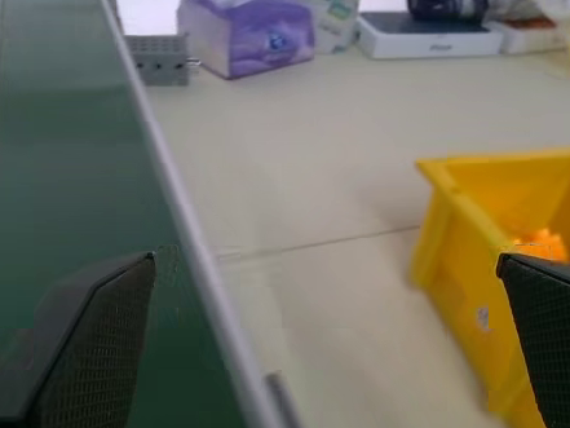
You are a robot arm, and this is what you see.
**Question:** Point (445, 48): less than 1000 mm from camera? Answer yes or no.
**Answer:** Yes.

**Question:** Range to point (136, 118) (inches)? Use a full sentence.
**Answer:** The estimated depth of point (136, 118) from the camera is 11.7 in.

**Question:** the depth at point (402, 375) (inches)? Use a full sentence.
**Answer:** Point (402, 375) has a depth from the camera of 10.3 in.

